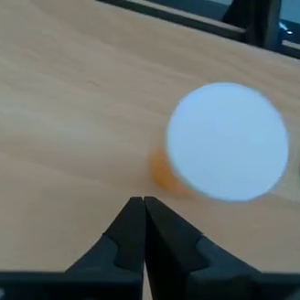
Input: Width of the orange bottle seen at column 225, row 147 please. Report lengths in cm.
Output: 4.3 cm
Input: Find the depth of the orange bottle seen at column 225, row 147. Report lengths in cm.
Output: 10.1 cm
